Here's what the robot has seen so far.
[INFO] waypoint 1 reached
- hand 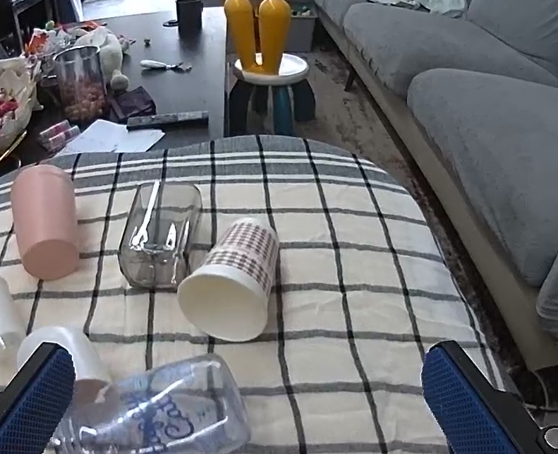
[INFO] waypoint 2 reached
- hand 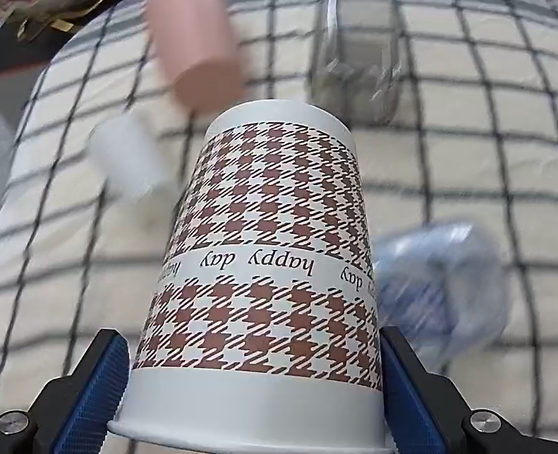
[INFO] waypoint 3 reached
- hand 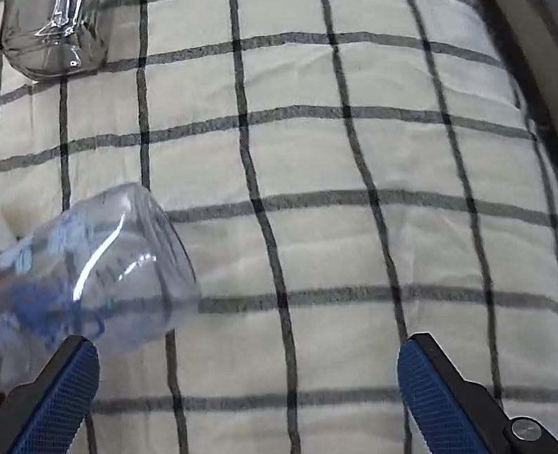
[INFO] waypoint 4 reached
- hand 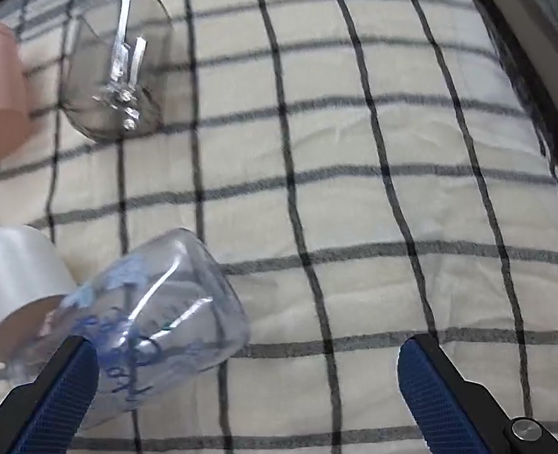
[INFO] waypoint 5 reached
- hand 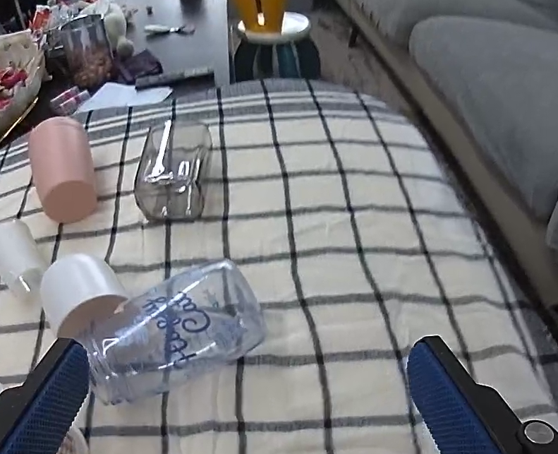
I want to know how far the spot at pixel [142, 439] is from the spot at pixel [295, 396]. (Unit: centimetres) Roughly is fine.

11 cm.

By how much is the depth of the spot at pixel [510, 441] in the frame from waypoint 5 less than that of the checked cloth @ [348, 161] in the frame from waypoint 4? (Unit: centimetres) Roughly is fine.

20 cm.

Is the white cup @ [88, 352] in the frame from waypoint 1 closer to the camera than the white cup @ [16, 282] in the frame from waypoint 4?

No.

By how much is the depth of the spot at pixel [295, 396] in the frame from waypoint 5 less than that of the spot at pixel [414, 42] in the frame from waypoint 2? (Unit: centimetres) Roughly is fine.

5 cm.

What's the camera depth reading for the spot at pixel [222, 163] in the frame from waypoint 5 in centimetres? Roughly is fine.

47 cm.

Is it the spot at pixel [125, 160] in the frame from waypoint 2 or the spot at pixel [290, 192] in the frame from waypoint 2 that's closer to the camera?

The spot at pixel [290, 192] in the frame from waypoint 2.

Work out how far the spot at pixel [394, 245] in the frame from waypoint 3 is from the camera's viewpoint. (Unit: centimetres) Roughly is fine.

22 cm.

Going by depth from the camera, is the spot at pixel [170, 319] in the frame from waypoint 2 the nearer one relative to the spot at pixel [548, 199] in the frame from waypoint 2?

Yes.

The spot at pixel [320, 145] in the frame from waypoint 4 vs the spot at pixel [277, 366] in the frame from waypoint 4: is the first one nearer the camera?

No.

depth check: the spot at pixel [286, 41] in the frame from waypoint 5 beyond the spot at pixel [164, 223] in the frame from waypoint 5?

Yes.

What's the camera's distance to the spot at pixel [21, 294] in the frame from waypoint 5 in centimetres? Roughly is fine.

34 cm.

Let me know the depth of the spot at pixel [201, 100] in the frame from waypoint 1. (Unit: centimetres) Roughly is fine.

87 cm.

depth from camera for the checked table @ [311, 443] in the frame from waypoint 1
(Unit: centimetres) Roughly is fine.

29 cm.

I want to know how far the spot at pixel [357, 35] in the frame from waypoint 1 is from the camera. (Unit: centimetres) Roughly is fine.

145 cm.

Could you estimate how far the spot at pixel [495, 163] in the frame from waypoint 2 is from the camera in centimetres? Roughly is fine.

28 cm.

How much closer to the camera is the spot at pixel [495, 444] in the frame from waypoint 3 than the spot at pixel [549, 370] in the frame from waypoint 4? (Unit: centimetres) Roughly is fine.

14 cm.

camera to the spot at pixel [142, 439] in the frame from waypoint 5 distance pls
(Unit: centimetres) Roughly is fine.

26 cm.

